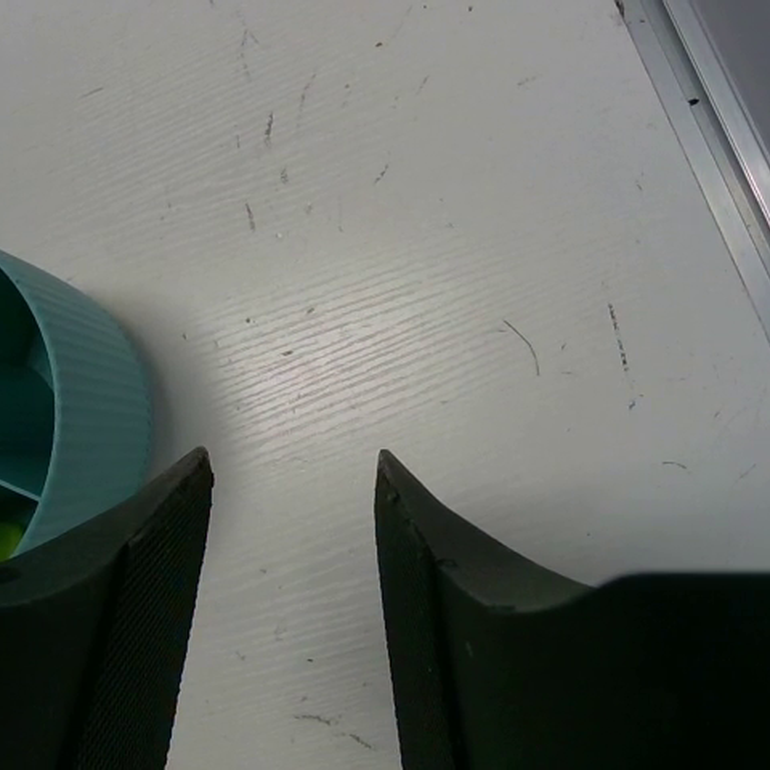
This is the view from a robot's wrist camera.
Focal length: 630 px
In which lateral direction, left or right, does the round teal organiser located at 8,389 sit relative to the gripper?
Left.
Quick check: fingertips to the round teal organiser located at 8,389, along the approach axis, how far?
7.9 cm.
